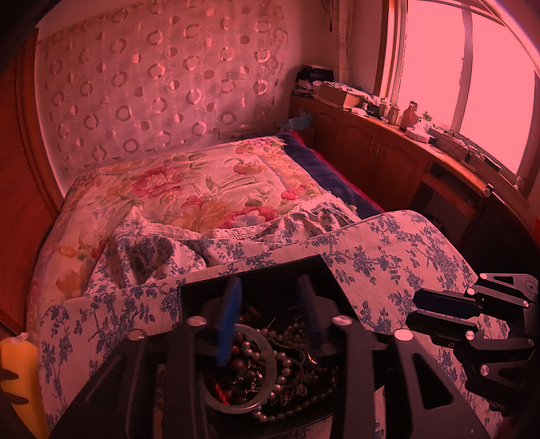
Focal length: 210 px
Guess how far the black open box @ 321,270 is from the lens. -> 175 mm
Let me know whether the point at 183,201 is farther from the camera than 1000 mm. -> no
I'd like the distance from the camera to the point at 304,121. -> 1593 mm
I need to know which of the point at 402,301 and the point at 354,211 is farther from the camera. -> the point at 354,211
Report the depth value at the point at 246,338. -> 156 mm
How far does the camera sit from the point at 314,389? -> 126 mm
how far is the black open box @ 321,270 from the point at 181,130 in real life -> 1881 mm
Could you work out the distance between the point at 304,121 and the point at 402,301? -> 1724 mm
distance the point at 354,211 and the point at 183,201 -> 676 mm
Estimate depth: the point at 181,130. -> 1588 mm
